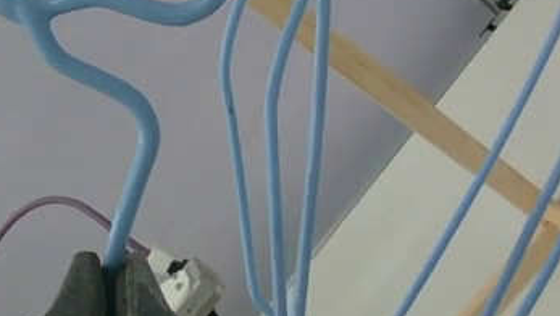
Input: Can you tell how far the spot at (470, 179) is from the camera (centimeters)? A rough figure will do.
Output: Approximately 81 centimeters.
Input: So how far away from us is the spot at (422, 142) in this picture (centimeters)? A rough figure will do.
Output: Approximately 90 centimeters.
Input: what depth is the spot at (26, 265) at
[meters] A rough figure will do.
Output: Approximately 0.88 meters.
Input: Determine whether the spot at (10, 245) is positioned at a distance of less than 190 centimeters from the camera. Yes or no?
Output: Yes.
